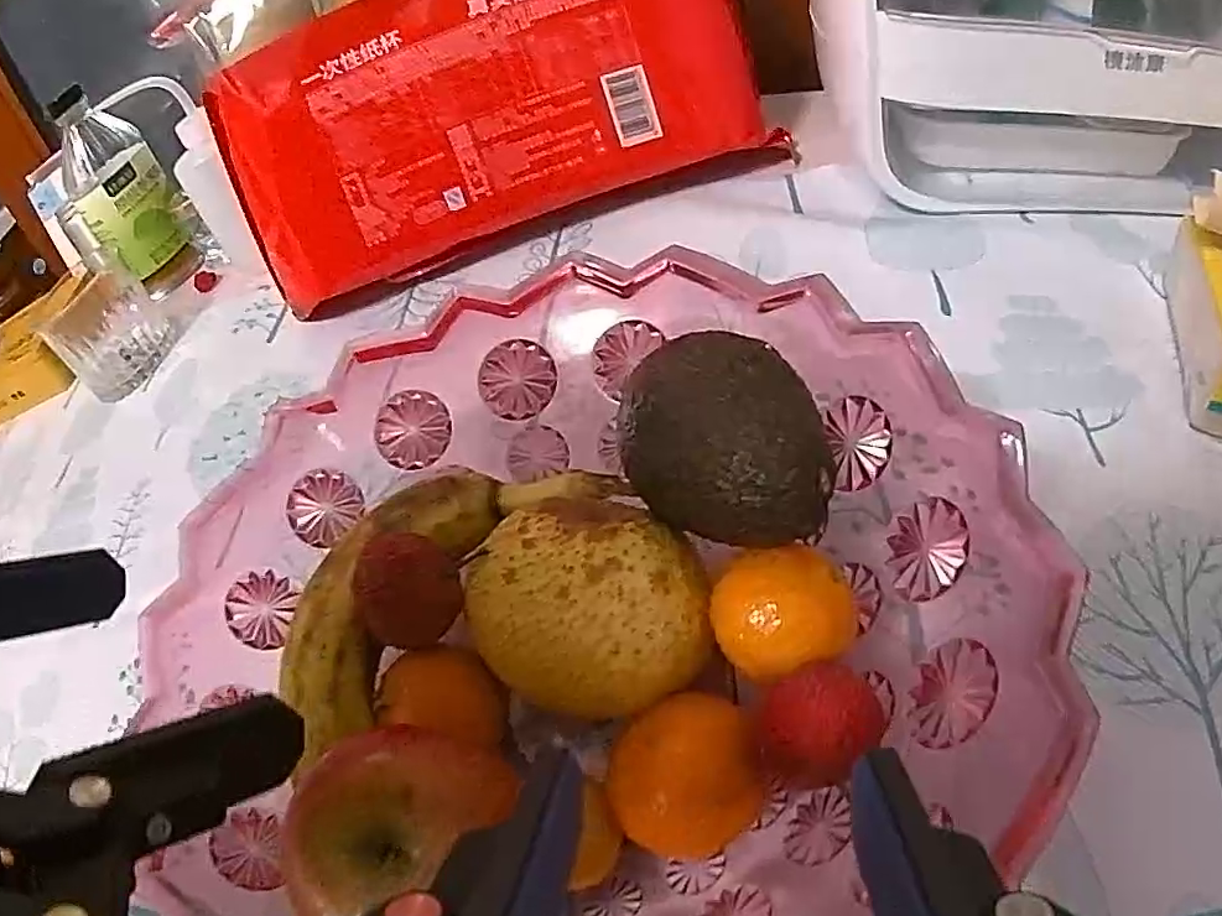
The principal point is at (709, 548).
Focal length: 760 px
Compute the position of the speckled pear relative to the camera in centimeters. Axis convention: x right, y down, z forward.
(-3.2, 1.0, 18.9)
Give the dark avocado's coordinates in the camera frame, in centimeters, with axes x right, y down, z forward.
(0.2, -3.1, 18.5)
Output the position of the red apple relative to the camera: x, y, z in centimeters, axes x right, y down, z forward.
(-7.2, 5.3, 14.4)
